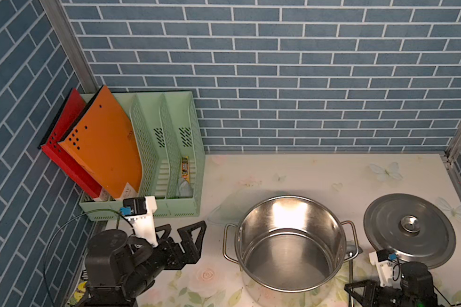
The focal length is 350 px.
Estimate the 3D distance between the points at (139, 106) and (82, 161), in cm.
24.7
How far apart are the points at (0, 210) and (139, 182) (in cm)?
36.5
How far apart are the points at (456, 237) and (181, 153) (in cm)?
90.8
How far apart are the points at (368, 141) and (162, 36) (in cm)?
74.5
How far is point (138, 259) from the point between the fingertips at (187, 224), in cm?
14.2
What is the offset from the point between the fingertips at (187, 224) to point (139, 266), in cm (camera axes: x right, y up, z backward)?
-4.6, -5.3, 13.2
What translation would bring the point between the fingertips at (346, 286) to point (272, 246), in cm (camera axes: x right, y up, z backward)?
-19.4, 9.4, -5.7
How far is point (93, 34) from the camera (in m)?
0.930
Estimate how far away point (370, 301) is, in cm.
79.8
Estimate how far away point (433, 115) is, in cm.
114.8
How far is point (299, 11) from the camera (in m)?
0.885
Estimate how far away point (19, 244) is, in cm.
75.8
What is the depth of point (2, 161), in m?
0.712
